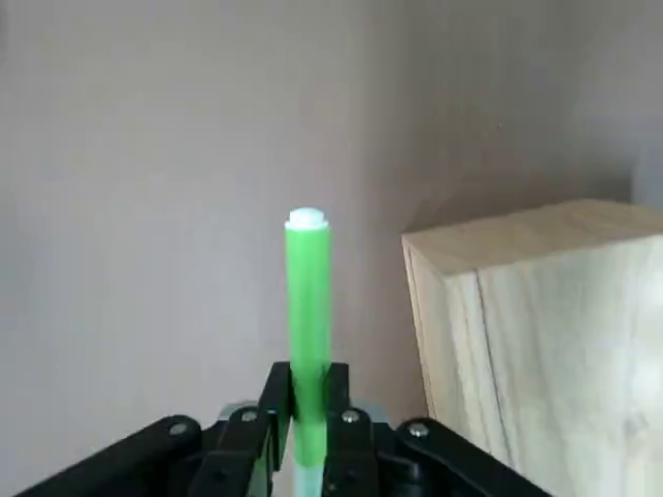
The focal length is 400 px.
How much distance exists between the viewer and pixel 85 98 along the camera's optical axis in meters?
0.496

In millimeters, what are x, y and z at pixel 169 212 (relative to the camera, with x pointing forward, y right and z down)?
(530, -217, -55)

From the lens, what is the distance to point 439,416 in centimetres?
50.3

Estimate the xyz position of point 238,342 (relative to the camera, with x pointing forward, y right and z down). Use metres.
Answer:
(0.574, -0.135, 0.126)

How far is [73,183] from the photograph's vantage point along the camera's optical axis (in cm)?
51.9

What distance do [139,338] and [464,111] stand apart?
535mm

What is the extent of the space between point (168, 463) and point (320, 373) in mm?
65

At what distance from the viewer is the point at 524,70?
0.490 meters

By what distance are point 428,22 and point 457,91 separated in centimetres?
8.8

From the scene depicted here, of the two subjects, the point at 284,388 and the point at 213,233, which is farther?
the point at 213,233

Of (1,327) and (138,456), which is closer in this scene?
(138,456)

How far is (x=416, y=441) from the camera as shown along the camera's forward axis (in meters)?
0.099

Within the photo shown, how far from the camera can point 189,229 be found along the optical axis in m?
0.536

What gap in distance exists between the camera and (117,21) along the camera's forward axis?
0.476 metres

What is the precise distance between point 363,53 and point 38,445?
72.4 cm

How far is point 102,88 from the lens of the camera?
49.4 cm

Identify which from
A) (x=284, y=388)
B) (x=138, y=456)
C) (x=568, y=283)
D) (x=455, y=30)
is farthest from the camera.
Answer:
(x=455, y=30)
